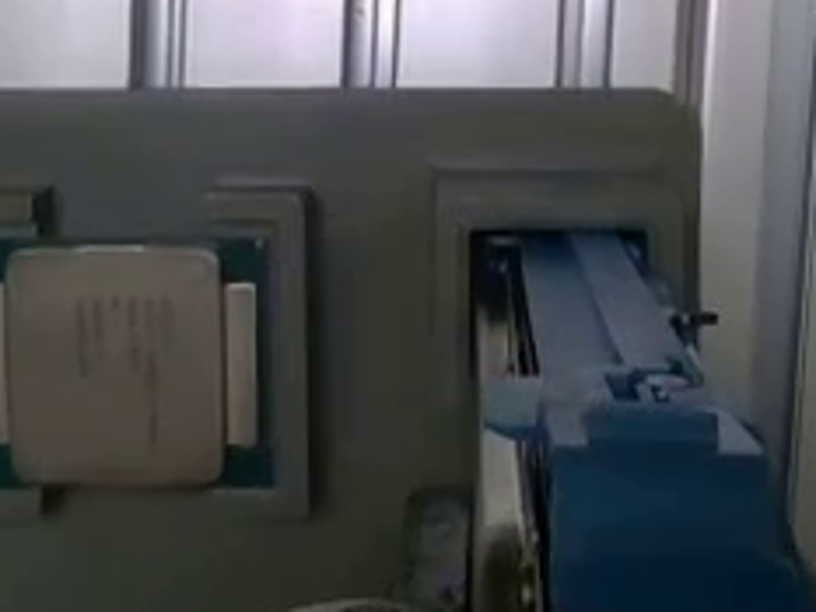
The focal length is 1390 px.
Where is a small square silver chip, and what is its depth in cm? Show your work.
Location: (110, 323)
Opposite edges: (115, 246), (115, 484)
Apparent size = 484 - 246 = 238 px
True size ≈ 4.2 cm
Depth = focal length · true size / apparent size = 1390 · 4.2 / 238 = 24.5 cm
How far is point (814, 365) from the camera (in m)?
0.260
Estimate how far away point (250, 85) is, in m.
0.252
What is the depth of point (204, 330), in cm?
23.5
